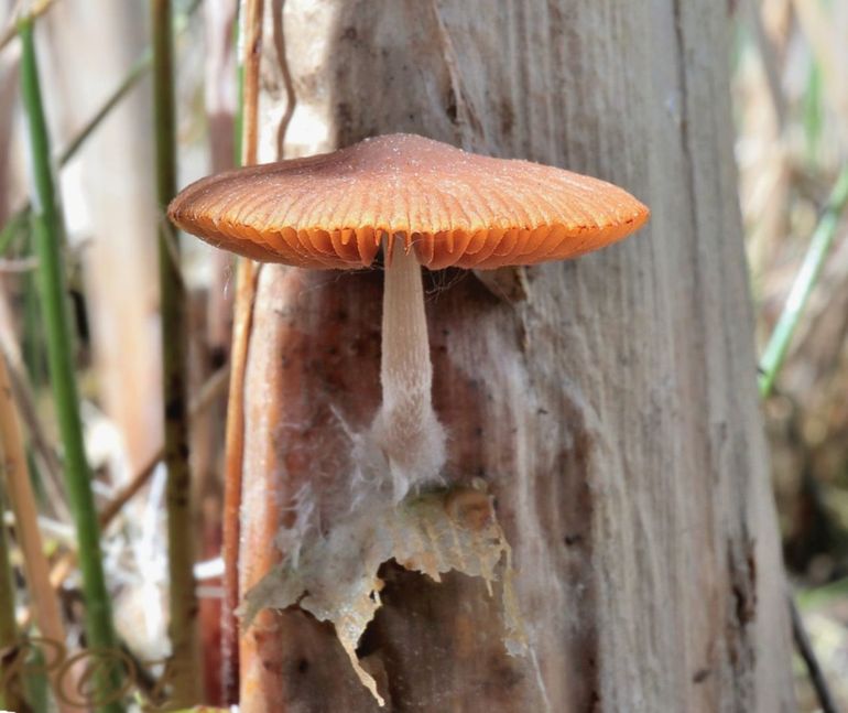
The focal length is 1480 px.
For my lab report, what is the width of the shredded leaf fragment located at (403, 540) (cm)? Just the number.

1.2

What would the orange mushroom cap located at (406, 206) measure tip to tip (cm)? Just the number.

1.9

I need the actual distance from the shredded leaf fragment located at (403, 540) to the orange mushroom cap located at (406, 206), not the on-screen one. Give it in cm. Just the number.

1.7

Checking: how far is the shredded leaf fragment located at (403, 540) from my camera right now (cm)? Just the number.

6.5

